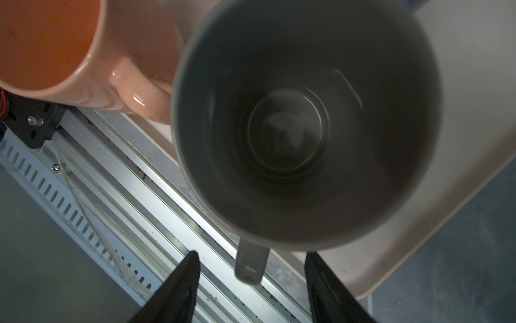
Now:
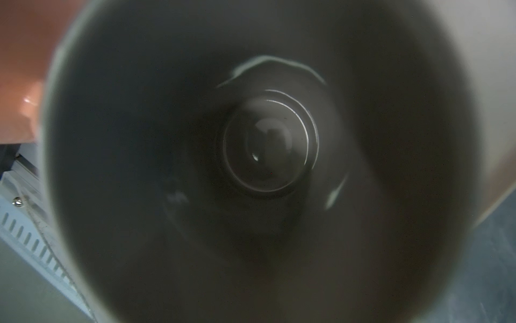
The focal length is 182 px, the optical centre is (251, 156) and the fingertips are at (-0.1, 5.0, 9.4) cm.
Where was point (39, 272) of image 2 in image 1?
[68, 234]
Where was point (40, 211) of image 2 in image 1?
[74, 178]
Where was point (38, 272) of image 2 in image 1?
[67, 234]
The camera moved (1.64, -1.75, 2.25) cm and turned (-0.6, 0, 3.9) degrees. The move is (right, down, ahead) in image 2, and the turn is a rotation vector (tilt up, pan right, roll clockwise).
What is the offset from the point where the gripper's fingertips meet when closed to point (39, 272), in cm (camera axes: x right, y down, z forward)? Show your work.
In image 1: (68, 234)
Lens distortion: small
Corrected for the turn = (68, 234) rotated by (0.6, 0, -3.9) degrees = (75, 244)
Disparity in x = 75 − 39 = 36 px
Pixels from centre = 75 − 251 = -176 px
Depth = (focal length × move right − pixels from centre × move ahead) / disparity = (182 × 1.64 − (-176) × 2.25) / 36 = (298.48 − (-396)) / 36 = 694.48 / 36 = 19.3 cm
Right of the camera ≈ -22.6 cm
Down from the camera ≈ 11.6 cm
Offset = (right, down, depth) − fingertips = (-22.6, 11.6, 19.3) − (-0.1, 5.0, 9.4) = (-22.5, 6.6, 9.9) cm
Between the fingers? no
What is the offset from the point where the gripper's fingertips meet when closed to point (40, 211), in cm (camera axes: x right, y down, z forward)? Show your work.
In image 1: (74, 178)
Lens distortion: small
Corrected for the turn = (74, 178) rotated by (0.6, 0, -3.9) degrees = (76, 188)
Disparity in x = 76 − 40 = 36 px
Pixels from centre = 76 − 251 = -175 px
Depth = (focal length × move right − pixels from centre × move ahead) / disparity = (182 × 1.64 − (-175) × 2.25) / 36 = (298.48 − (-393.75)) / 36 = 692.23 / 36 = 19.2 cm
Right of the camera ≈ -22.5 cm
Down from the camera ≈ 5.5 cm
Offset = (right, down, depth) − fingertips = (-22.5, 5.5, 19.2) − (-0.1, 5.0, 9.4) = (-22.4, 0.5, 9.8) cm
Between the fingers? no
